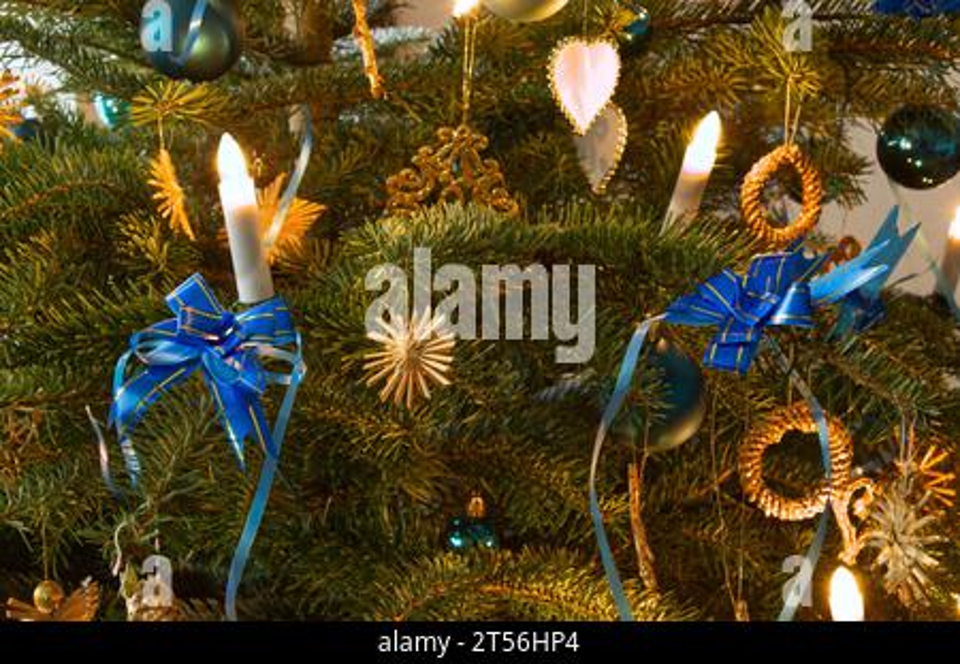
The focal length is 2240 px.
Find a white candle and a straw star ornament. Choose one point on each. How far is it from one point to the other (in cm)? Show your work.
White candle: at (244, 225), depth ≈ 128.5 cm
Straw star ornament: at (410, 357), depth ≈ 124.0 cm
Difference across the image ≈ 12.3 cm
Depth difference = 128.5 - 124.0 = 4.5 cm
Distance = √(difference across the image² + depth difference²) = √(12.3² + 4.5²) = 13.1 cm
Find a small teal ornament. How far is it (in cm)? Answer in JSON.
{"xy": [675, 396], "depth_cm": 130.4}
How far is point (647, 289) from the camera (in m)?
1.306
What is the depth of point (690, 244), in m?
1.256
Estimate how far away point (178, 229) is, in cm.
141.1
